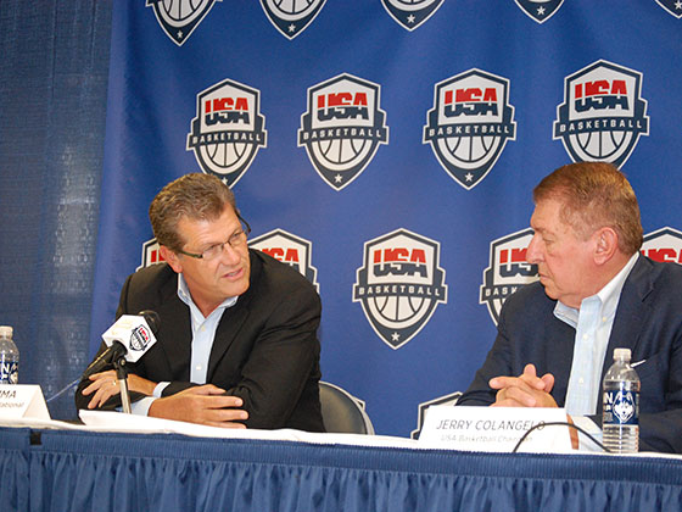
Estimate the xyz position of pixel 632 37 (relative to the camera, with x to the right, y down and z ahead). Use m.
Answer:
(1.24, -0.93, 7.16)

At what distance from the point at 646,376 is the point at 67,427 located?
6.35ft

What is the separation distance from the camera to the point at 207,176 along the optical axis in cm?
661

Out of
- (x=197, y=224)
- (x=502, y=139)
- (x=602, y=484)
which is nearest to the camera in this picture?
(x=602, y=484)

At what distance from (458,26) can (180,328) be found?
85.8 inches

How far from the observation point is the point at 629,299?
17.9 ft

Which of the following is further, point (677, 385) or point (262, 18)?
point (262, 18)

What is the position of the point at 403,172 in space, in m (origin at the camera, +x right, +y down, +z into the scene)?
(0.29, -0.39, 7.83)

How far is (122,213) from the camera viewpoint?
8719 mm

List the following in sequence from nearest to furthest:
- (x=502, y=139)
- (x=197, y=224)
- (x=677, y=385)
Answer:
(x=677, y=385), (x=197, y=224), (x=502, y=139)

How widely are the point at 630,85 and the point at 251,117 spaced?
7.14 ft

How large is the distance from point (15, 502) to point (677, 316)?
7.31 ft

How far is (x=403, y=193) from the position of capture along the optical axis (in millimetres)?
7826

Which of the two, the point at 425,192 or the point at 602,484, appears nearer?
the point at 602,484

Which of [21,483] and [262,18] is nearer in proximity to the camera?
[21,483]

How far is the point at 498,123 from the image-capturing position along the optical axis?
7.58 meters

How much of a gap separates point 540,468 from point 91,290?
5881mm

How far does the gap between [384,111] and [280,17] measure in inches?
35.9

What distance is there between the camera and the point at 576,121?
7.29m

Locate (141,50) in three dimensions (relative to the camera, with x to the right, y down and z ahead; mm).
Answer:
(-1039, -1071, 8844)

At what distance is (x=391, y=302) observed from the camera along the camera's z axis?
780 centimetres

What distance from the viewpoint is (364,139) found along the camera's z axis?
803 centimetres

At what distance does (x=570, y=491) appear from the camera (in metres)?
3.24
